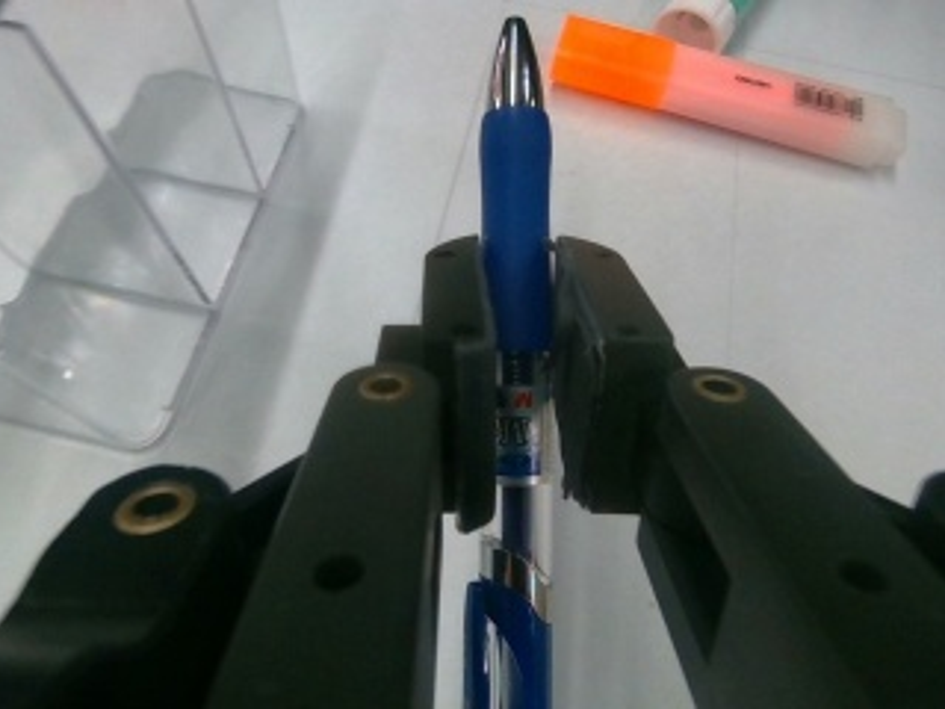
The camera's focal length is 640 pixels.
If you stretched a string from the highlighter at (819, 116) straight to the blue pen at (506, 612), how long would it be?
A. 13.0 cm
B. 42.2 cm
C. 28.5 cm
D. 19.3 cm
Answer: D
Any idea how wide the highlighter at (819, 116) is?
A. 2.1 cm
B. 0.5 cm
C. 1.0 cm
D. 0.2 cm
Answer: A
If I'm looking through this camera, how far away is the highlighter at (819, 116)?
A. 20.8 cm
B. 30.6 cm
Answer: A
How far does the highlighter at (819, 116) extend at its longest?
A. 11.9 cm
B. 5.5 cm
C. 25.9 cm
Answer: A
